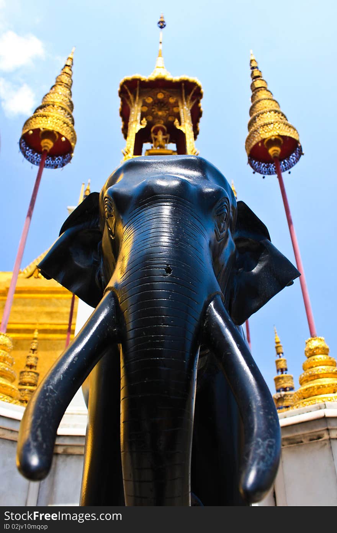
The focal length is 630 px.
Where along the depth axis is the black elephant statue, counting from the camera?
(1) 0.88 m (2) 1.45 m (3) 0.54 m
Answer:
(2)
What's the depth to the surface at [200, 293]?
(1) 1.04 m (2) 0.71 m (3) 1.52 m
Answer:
(3)
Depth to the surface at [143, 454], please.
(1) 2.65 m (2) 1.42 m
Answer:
(2)
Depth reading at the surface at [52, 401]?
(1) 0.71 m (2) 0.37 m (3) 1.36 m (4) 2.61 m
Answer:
(3)
